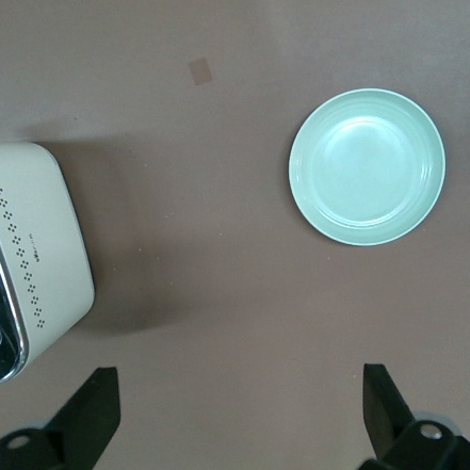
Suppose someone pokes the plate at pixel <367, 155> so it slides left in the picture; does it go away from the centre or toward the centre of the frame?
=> toward the centre
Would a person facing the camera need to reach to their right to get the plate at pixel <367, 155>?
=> no
